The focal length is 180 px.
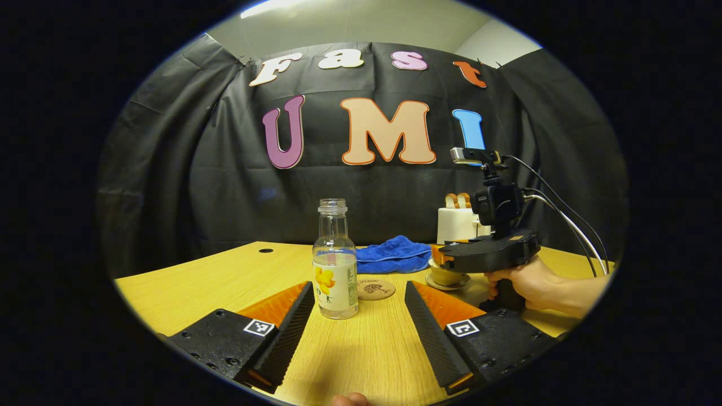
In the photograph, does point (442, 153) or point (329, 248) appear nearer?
point (329, 248)

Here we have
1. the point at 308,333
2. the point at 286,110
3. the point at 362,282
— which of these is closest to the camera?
the point at 308,333

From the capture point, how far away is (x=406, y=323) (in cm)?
20.4

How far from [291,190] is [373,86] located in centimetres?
58.2

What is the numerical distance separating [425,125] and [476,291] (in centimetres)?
61.6

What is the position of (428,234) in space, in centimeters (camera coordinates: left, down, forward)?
(-25.6, 11.9, 63.3)

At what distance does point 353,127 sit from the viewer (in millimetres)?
595

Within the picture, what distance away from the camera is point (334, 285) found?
8.36 inches

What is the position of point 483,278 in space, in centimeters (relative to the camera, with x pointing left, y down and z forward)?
(-26.5, 17.8, 29.4)

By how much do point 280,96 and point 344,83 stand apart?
0.301 meters

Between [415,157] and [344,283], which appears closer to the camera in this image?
[344,283]

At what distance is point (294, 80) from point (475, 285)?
106.9cm

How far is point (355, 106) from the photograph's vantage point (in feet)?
1.915

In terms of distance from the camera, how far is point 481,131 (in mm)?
557

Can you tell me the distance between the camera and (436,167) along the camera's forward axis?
1.972 feet

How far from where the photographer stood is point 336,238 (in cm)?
22.2

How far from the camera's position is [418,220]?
627mm

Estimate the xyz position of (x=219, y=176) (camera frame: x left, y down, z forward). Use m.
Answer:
(0.652, -0.156, 0.637)

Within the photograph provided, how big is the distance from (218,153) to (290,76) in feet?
1.807

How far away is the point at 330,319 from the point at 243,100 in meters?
1.075

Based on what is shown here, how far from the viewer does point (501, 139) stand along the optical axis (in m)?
0.538

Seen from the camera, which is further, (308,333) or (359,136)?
(359,136)

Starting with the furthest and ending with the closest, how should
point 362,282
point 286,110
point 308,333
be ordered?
1. point 286,110
2. point 362,282
3. point 308,333
